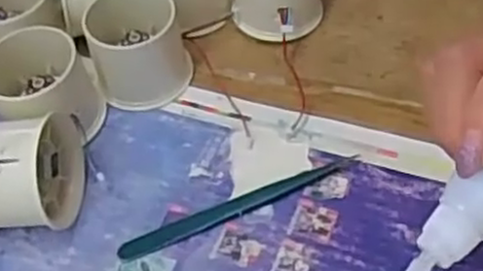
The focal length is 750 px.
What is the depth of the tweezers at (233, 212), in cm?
38.1
